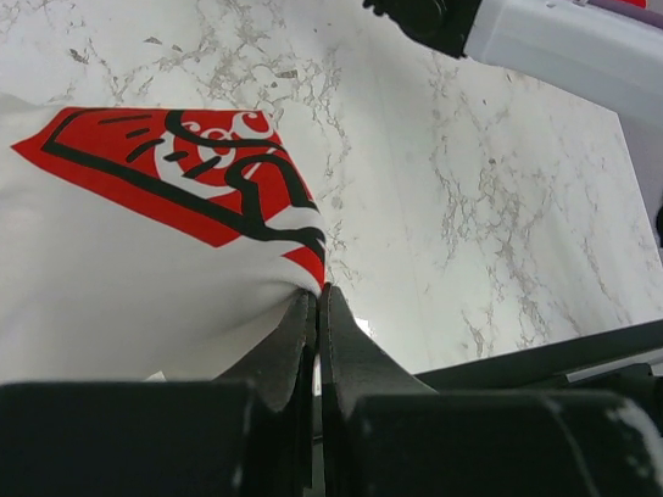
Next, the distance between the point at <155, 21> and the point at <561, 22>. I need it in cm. They're about 31.7 cm apart.
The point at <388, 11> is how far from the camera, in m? 0.348 m, roughly.
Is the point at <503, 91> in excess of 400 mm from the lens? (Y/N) Y
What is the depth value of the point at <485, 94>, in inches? Roughly 24.2 in from the viewpoint.
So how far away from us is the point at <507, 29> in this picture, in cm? That's 32.4 cm.
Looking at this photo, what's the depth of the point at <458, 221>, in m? Roughly 0.533 m from the viewpoint.
